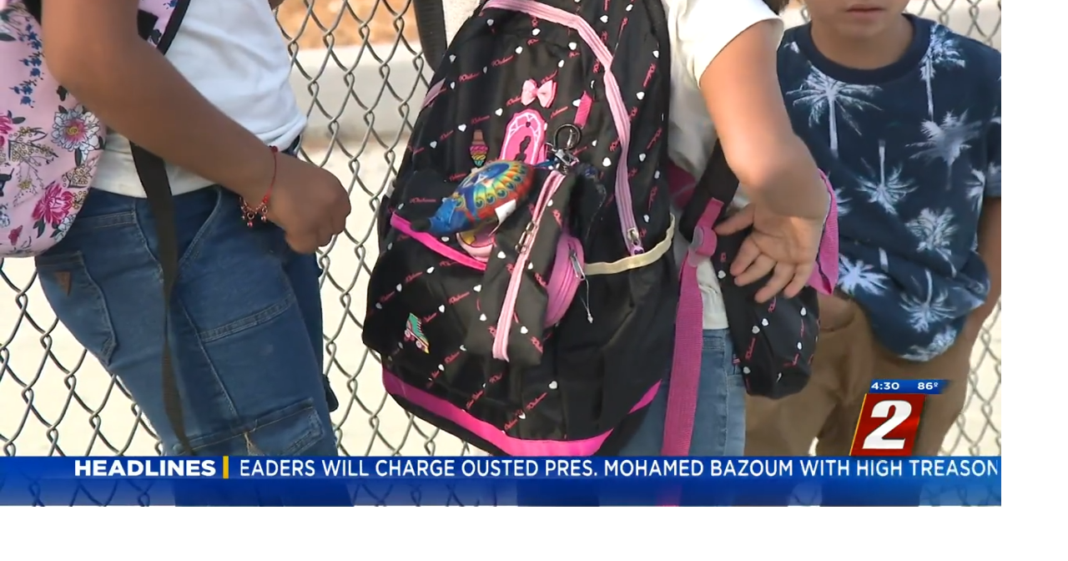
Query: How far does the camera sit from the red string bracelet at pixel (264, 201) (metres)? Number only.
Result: 1.36
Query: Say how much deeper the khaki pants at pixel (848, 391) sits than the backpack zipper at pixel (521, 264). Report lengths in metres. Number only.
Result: 0.49
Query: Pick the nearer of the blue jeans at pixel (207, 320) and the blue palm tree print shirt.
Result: blue jeans
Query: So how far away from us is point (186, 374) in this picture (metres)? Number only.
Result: 1.38
